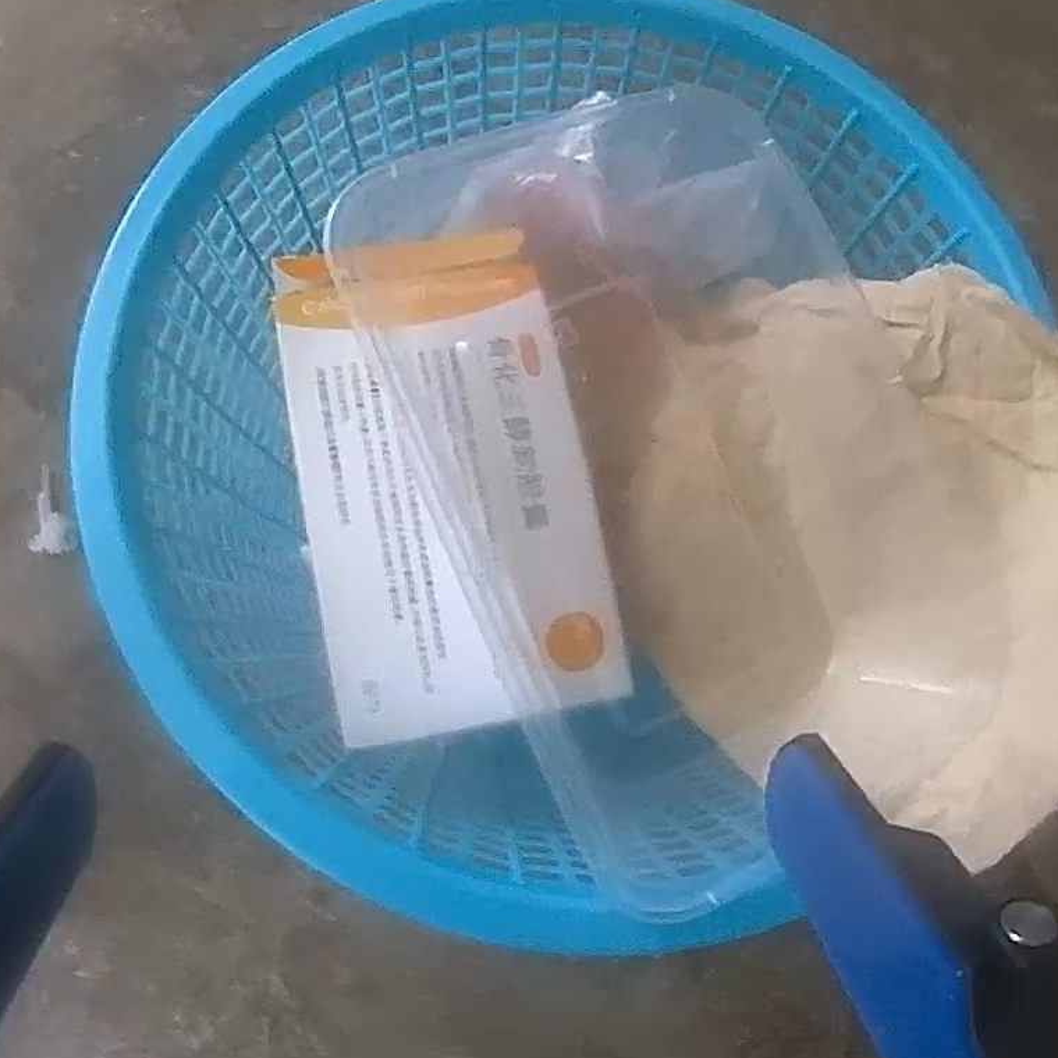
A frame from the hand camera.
The blue plastic basket at column 185, row 494 never gets reached by a sideways scan starting at the image centre if the scan goes which way, right or left?
Right

If this photo were printed on thin paper and viewed from the back against a light, which side would the blue plastic basket at column 185, row 494 be on, left or right?
Right

